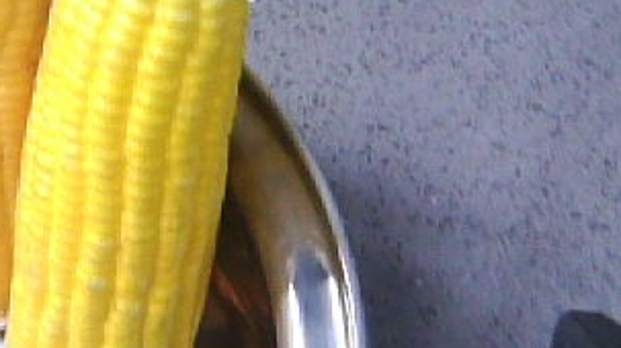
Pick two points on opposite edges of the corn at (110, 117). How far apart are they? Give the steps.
True size ≈ 4.3 cm
Edges: (34, 106), (229, 134)
Apparent size = sqrt((229 - 34)^2 + (134 - 106)^2) = 197 px
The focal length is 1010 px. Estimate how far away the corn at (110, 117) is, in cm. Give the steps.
Depth = focal length * true size / apparent size = 1010 * 4.3 / 197 = 22.0 cm
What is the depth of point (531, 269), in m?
0.369
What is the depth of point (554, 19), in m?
0.430
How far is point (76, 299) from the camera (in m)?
0.235
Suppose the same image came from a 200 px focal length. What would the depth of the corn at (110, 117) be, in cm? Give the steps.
Depth = focal length * true size / apparent size = 200 * 4.3 / 197 = 4.4 cm
